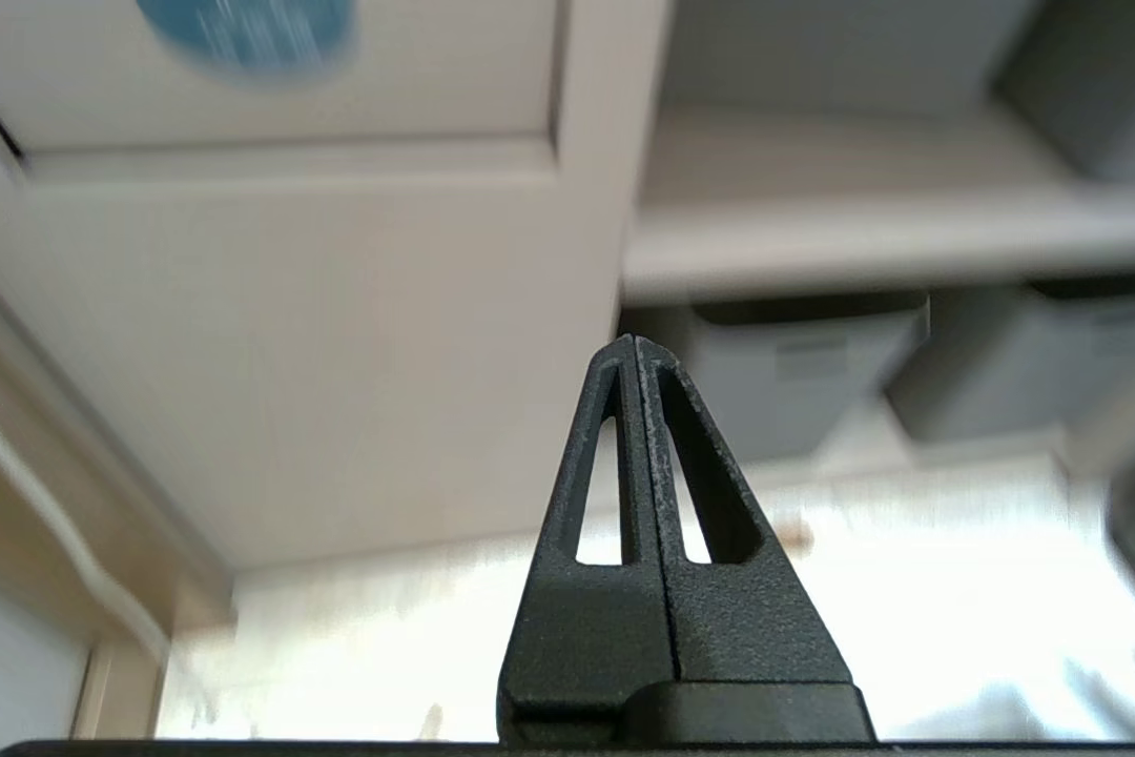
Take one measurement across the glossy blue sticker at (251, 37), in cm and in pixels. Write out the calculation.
Actual span: about 9.0 cm
Opposite edges: (165, 37), (350, 37)
Span in pixels = 350 - 165 = 185 px
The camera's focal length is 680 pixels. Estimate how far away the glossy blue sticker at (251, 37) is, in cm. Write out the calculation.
Distance = focal length * actual span / span in pixels = 680 * 9.0 / 185 = 33.1 cm
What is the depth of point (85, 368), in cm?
51.0
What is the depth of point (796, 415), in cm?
79.8
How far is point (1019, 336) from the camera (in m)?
0.74
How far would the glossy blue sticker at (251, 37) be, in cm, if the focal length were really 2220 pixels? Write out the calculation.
Distance = focal length * actual span / span in pixels = 2220 * 9.0 / 185 = 108.0 cm
